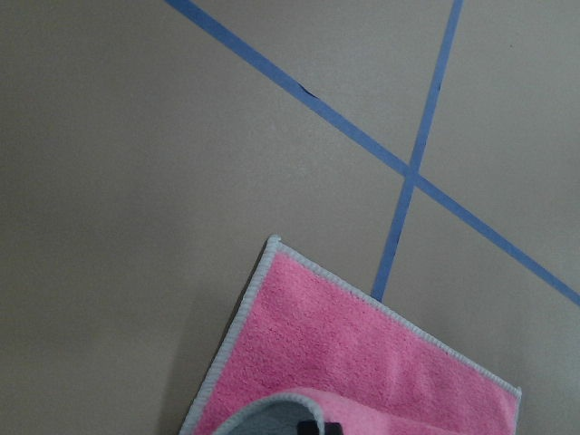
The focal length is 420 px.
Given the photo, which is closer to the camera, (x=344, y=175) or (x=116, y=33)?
(x=116, y=33)

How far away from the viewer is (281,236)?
24.1 centimetres

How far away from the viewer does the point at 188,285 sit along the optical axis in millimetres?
212

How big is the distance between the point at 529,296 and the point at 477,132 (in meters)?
0.145

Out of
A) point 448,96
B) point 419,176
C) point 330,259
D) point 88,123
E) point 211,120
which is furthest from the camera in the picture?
point 448,96

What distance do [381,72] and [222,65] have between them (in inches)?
4.82

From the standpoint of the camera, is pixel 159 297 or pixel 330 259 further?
pixel 330 259

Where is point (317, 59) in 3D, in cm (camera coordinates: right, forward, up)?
(1.8, 27.2, 10.4)

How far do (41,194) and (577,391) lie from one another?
0.442 m

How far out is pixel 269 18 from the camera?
0.845 ft

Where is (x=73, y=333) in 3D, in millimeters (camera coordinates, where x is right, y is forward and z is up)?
(-95, 184, -50)

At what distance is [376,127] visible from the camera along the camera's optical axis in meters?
0.290

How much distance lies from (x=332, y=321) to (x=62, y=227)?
0.149m

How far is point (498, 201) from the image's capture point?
0.349 meters

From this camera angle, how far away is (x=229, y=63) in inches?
9.44

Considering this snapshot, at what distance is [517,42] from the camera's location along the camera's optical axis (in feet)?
1.297

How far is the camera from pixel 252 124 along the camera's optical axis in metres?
0.242

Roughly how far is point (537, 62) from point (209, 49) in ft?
1.115

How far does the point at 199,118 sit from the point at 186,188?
0.131ft

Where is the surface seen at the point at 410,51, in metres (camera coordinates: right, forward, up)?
(0.092, 0.318, 0.127)

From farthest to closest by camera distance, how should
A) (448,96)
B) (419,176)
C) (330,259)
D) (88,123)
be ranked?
(448,96), (419,176), (330,259), (88,123)

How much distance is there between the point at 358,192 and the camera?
27.3 cm

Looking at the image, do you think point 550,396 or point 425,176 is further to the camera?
point 550,396
